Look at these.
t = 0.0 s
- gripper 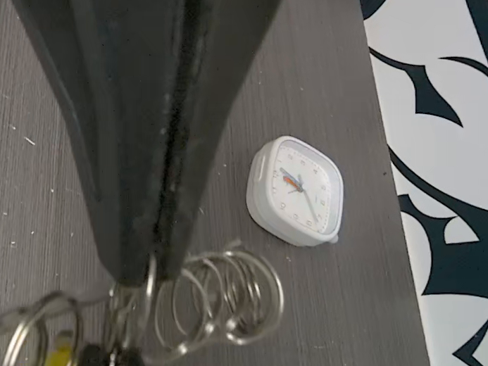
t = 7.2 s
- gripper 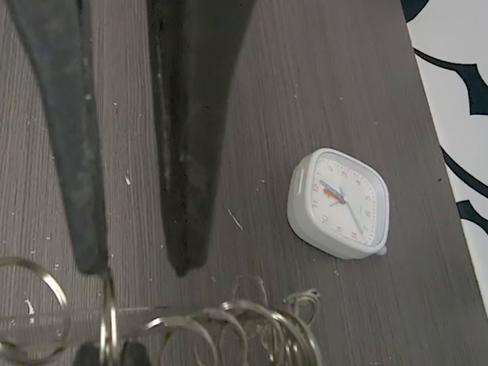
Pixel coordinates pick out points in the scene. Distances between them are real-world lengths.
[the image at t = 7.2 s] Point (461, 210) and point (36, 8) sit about 738 millimetres from each other.
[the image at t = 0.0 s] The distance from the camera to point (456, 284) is 695 millimetres.
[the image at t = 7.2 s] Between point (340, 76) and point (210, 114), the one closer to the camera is point (210, 114).
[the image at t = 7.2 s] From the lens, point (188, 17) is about 78 millimetres away.
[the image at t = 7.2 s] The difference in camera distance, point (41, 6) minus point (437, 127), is -701 millimetres.
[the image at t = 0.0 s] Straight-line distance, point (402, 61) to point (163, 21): 750 millimetres.
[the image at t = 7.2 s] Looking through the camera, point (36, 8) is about 68 millimetres away.
